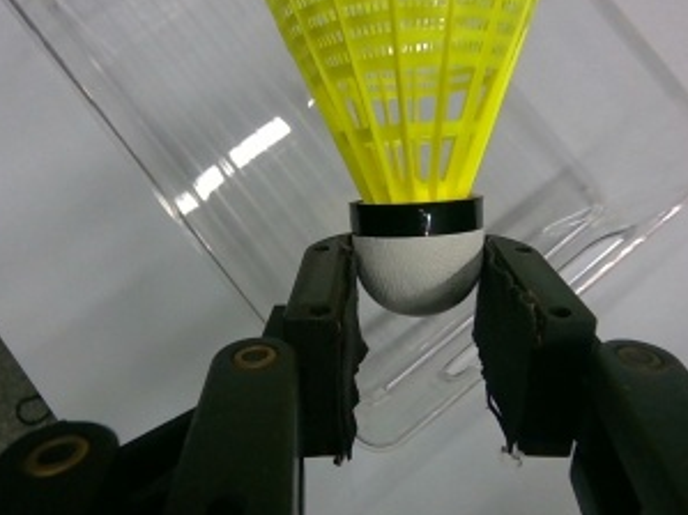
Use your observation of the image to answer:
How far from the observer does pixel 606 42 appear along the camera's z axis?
24.3 centimetres

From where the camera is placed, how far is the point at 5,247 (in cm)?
23.2

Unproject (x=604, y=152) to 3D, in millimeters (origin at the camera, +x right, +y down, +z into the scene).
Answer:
(127, -51, 238)

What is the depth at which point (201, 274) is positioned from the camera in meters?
0.232

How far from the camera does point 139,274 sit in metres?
0.232

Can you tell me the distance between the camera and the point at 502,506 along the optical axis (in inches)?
8.73

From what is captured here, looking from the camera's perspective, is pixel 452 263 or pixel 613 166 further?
pixel 613 166

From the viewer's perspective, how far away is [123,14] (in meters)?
0.242

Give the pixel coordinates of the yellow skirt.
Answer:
(406, 90)

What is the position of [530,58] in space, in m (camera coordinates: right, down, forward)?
(0.092, -0.098, 0.242)

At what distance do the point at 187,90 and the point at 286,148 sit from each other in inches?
2.12

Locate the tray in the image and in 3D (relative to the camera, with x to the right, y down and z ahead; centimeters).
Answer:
(620, 168), at (13.5, -4.3, 23.7)

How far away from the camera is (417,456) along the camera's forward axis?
0.734 ft

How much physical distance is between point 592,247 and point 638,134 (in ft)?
0.204

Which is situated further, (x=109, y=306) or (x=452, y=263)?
(x=109, y=306)

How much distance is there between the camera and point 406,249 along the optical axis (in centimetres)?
8.8

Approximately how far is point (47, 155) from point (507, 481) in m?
0.259

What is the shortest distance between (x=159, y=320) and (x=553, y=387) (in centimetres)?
19.5
